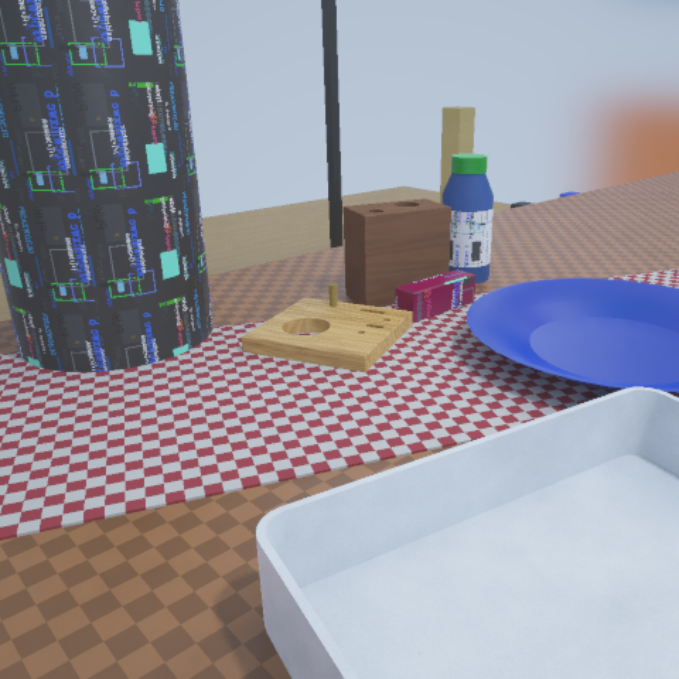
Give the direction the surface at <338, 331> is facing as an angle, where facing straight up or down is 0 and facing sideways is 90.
0 deg

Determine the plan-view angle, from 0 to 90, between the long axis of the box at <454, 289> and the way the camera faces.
52 deg

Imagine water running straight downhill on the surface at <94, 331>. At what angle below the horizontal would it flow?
90 deg

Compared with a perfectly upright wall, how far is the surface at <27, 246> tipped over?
0 deg

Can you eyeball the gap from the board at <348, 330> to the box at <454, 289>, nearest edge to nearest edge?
0.3 cm

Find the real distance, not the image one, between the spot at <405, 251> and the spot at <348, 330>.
9.9 cm

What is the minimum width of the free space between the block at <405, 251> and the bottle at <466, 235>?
2.0 cm

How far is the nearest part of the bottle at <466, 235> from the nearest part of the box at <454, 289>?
3.9 cm

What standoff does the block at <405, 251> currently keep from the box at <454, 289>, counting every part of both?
0.7 cm

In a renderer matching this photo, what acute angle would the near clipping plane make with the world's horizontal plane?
68 deg

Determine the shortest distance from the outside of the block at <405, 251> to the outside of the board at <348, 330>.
1.9 cm

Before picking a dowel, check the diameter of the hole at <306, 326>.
3.2 cm

